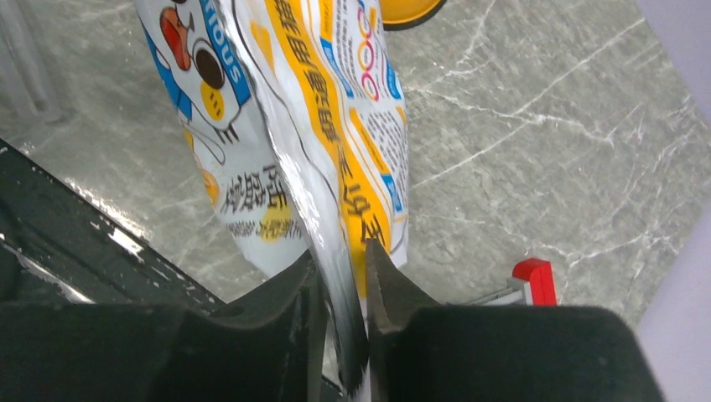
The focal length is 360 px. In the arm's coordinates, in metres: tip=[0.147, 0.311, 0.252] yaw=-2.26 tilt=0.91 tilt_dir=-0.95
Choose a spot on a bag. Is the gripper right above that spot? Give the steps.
Bag: pixel (319, 117)
Spot straight below the gripper: (284, 216)
Error right in the image ~ -0.012 m (as if seen from straight overhead; perspective puts the point's pixel right of the landing spot)
Error up in the image ~ 0.051 m
Image right, in the arm's axes = (cos(yaw), sin(yaw)) = (cos(-2.26), sin(-2.26)) = (-0.636, -0.772)
Image up, in the arm's axes = (-sin(yaw), cos(yaw)) = (0.772, -0.636)
Move = error right * image right + error up * image up = -0.012 * (-0.636, -0.772) + 0.051 * (0.772, -0.636) = (0.047, -0.023) m
Goal = tip + move = (0.147, 0.311) + (0.047, -0.023) = (0.194, 0.288) m
Length of the move = sqrt(0.047**2 + (-0.023)**2) = 0.052 m
Lined up (within 0.02 m)? 0.052 >= 0.02, so no
